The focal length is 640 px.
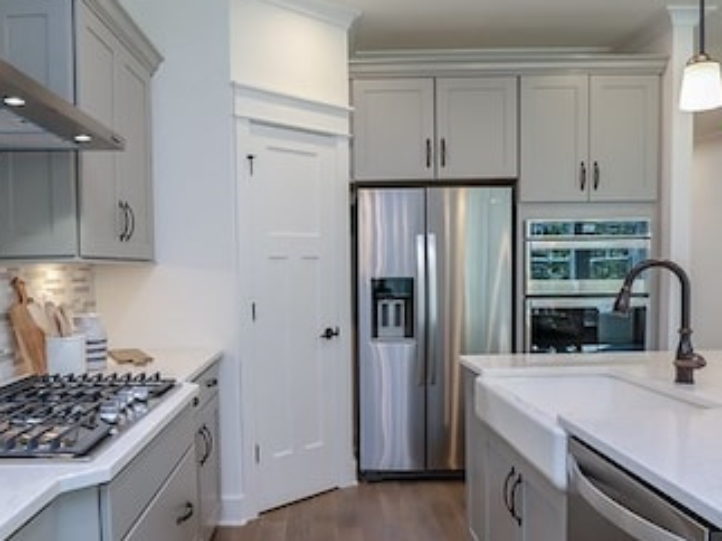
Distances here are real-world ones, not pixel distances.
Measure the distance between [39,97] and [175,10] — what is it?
1992mm

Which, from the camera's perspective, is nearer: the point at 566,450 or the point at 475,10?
the point at 566,450

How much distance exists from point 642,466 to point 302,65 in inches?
114

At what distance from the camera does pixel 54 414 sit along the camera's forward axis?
157 centimetres

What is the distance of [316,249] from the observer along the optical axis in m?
3.64

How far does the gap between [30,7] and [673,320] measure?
3883mm

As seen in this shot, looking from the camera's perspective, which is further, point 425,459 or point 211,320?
point 425,459

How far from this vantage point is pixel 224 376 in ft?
10.5

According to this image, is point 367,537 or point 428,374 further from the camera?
point 428,374

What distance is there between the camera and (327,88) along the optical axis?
372 centimetres

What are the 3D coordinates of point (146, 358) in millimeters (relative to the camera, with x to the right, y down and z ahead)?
(-954, 394, 2747)

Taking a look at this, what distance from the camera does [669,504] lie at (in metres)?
1.17

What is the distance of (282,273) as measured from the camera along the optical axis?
11.3 feet

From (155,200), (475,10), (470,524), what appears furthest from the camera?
(475,10)

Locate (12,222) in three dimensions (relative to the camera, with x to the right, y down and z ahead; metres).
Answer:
(-1.23, -0.17, 2.17)

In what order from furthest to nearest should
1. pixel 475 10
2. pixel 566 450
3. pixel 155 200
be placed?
1. pixel 475 10
2. pixel 155 200
3. pixel 566 450

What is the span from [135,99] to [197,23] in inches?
25.7

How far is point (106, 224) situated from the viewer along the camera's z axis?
2497 millimetres

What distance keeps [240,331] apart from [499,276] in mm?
1700

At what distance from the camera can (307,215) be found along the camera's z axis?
3.60m

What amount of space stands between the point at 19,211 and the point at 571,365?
6.96 feet

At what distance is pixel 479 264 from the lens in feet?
13.2

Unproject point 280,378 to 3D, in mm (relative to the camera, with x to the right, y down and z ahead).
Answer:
(-445, 593, 3419)
